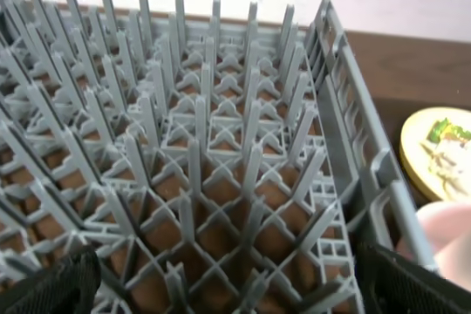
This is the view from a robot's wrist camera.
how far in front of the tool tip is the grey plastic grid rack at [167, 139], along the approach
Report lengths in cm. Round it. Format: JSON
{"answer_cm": 24}
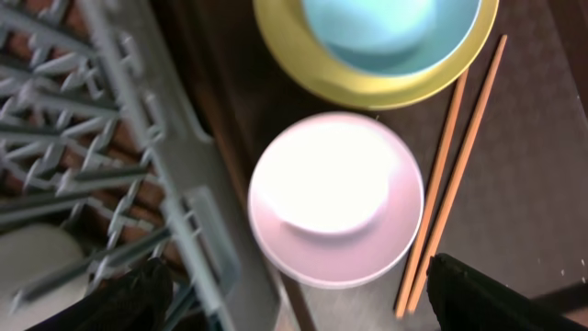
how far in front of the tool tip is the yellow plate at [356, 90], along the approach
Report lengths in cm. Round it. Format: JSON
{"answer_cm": 17}
